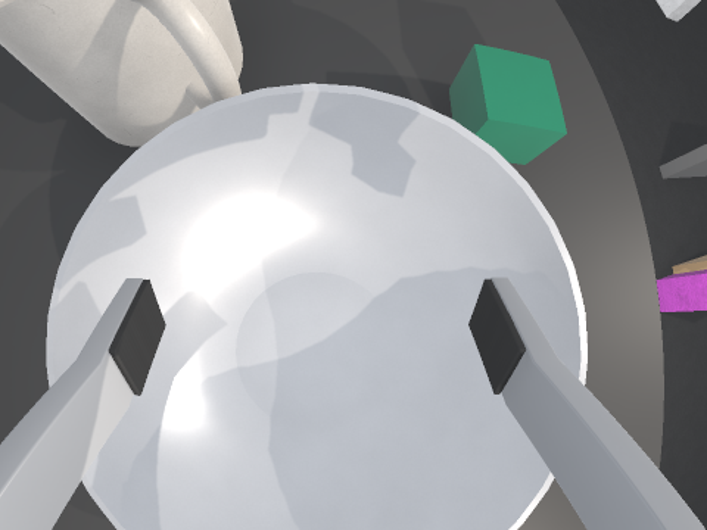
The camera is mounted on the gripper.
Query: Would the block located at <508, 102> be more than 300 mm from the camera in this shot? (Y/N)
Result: N
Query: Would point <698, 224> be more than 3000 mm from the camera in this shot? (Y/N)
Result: N
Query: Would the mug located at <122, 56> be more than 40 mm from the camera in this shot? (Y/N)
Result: Y
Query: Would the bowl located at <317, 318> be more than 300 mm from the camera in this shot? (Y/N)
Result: N
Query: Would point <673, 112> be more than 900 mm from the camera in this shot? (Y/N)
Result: Y
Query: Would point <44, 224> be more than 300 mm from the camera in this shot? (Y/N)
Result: N
